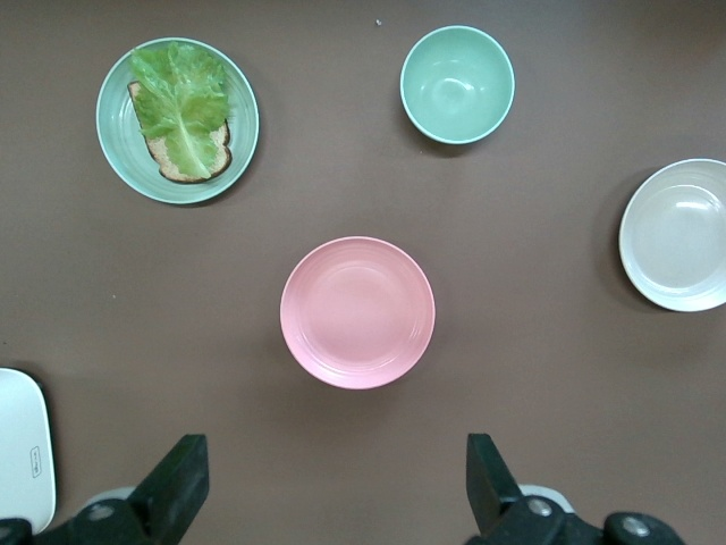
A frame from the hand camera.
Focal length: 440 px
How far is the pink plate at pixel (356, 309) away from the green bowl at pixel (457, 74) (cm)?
32.4 cm
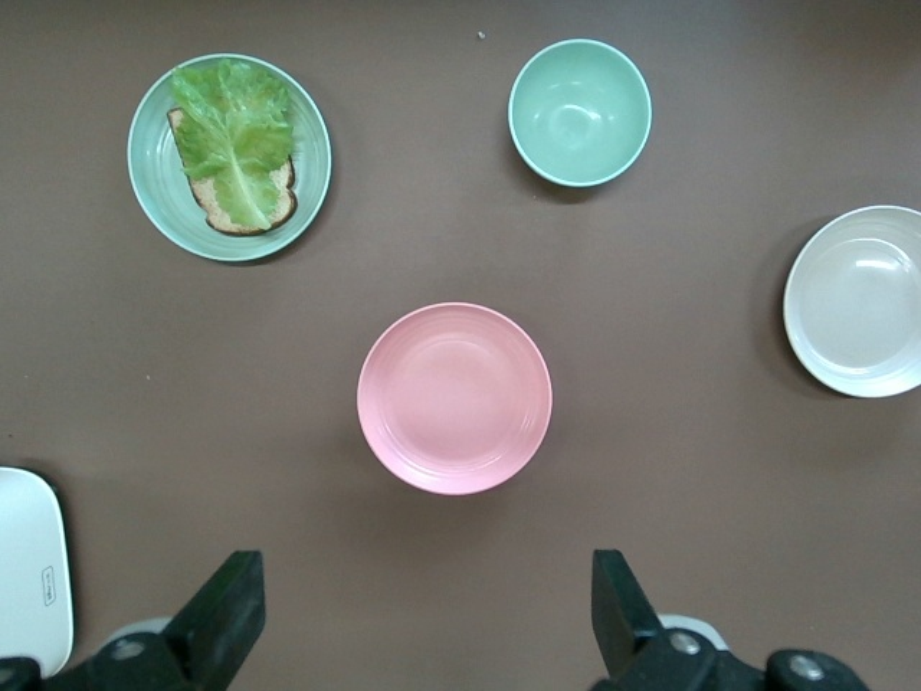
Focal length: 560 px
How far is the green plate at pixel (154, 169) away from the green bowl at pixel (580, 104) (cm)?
43.2 cm
